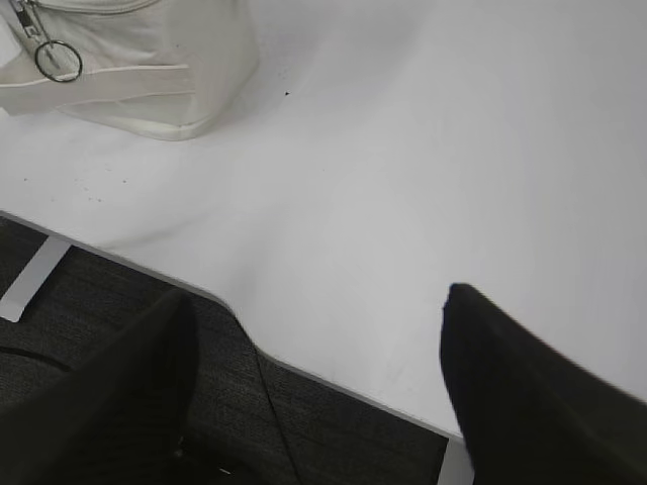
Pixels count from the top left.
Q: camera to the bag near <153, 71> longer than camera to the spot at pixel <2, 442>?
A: yes
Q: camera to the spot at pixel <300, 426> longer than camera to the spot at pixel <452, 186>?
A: yes
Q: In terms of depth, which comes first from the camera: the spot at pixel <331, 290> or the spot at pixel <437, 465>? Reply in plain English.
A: It looks like the spot at pixel <331, 290> is nearer.
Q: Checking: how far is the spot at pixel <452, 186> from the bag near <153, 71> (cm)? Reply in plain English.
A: It comes to 23.2 cm.
